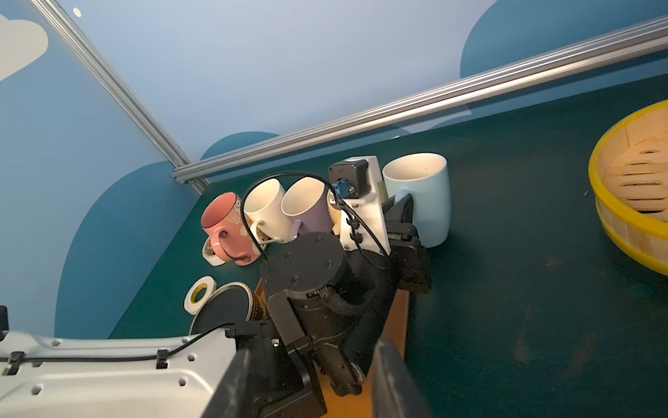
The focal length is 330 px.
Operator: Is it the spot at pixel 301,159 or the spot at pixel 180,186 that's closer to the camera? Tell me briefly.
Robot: The spot at pixel 301,159, I think.
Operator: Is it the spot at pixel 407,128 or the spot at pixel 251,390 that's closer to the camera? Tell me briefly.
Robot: The spot at pixel 251,390, I think.
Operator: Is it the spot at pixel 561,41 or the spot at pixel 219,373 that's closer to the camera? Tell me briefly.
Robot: The spot at pixel 219,373, I think.
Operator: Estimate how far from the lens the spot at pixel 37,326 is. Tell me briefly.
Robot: Depth: 0.637 m.
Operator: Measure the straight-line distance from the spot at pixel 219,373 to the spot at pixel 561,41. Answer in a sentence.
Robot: The distance is about 0.610 m.
